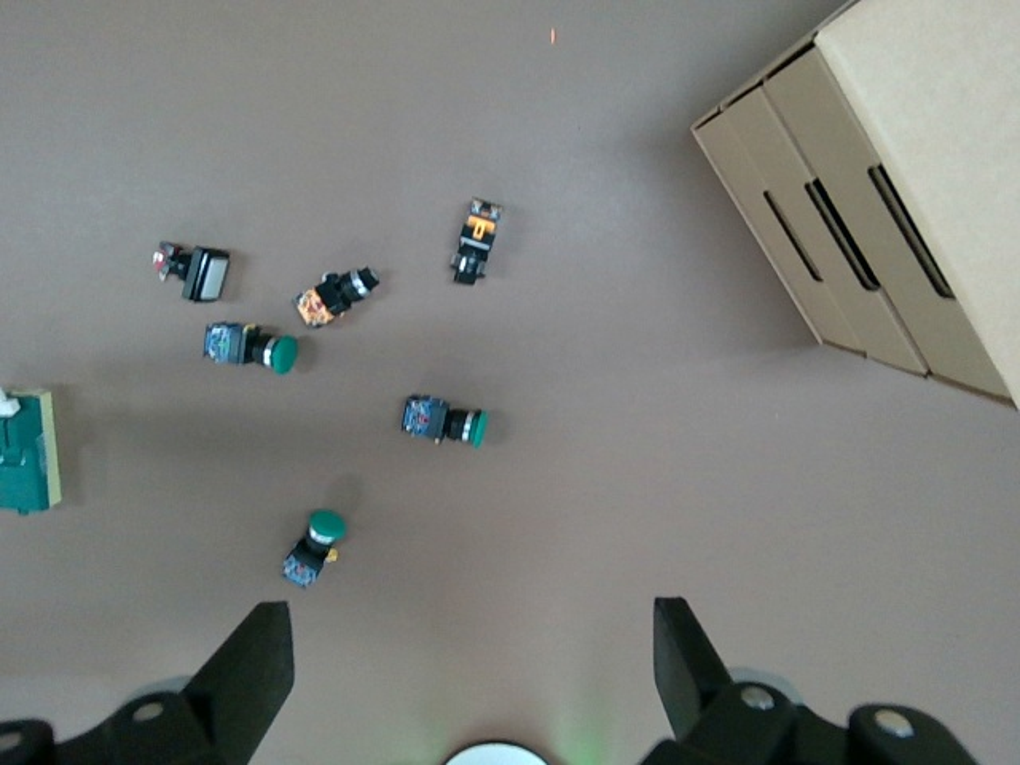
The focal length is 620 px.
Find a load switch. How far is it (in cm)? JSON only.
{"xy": [29, 453], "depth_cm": 60.3}
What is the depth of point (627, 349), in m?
0.60
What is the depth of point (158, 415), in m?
0.63
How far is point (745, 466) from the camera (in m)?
0.63
